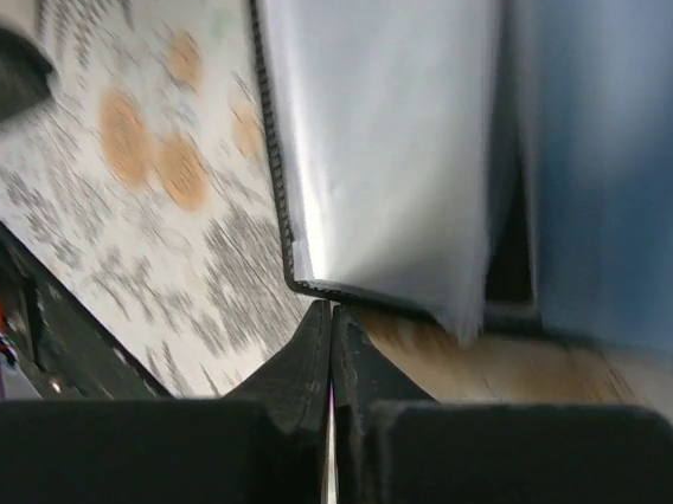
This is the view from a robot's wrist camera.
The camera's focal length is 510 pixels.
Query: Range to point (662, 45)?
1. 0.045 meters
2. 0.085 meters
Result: 2
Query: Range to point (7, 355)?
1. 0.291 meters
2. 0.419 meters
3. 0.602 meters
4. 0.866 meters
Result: 2
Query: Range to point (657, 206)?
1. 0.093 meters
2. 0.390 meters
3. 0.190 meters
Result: 1
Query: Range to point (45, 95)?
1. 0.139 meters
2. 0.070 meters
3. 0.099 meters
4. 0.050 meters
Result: 3
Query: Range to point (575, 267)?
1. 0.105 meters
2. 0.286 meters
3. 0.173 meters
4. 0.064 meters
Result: 1
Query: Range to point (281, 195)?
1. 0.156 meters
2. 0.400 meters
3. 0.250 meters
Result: 1
